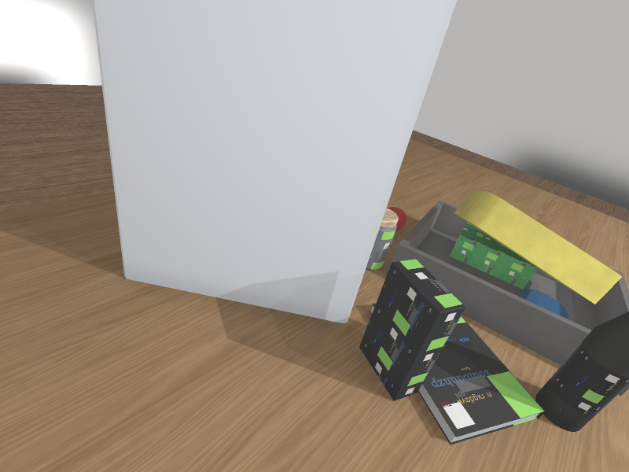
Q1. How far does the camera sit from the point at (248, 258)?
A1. 50.0 cm

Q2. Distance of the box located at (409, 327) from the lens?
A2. 41.2 cm

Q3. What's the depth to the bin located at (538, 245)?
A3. 57.6 cm

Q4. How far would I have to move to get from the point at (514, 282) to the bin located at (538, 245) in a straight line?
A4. 18.0 cm

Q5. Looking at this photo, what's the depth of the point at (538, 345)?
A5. 57.4 cm

